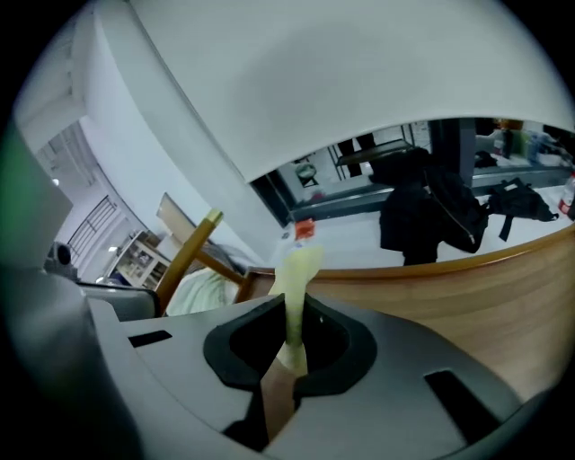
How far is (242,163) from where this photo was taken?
1.766 feet

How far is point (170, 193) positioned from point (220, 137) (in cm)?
40.0

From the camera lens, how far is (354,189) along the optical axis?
712 mm

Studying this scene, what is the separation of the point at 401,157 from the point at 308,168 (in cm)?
88.7

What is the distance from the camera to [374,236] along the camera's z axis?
0.49m

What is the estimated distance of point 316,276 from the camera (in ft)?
0.60

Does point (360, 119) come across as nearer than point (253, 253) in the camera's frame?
Yes

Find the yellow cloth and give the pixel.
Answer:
[296, 269]

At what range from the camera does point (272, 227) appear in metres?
0.76

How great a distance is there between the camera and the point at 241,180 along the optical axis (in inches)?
23.77

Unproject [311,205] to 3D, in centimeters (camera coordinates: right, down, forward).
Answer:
(10.9, -14.3, 80.7)

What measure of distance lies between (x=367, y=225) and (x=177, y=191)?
34.05 inches

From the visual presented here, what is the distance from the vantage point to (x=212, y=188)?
0.49 m

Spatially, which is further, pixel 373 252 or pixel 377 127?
pixel 373 252

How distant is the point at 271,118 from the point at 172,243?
1546mm

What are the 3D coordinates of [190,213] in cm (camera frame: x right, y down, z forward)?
(-55.1, -8.4, 62.3)

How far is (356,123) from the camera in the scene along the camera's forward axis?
0.30 metres

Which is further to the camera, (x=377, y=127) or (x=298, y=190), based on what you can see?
(x=298, y=190)
